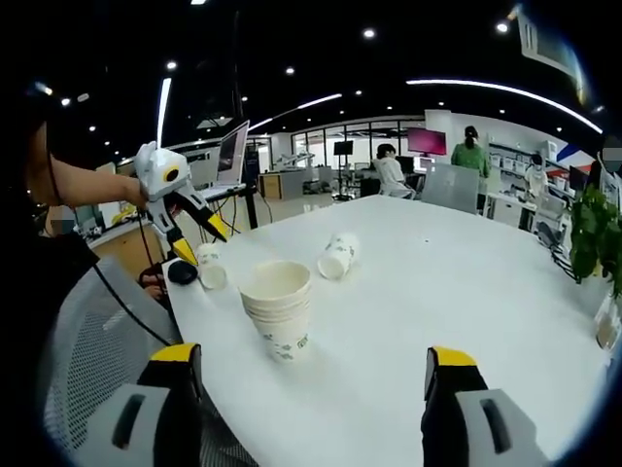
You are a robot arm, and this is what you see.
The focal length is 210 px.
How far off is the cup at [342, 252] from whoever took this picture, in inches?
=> 14.6in
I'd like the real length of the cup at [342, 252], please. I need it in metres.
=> 0.099m
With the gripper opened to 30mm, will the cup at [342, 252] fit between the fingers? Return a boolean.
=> false
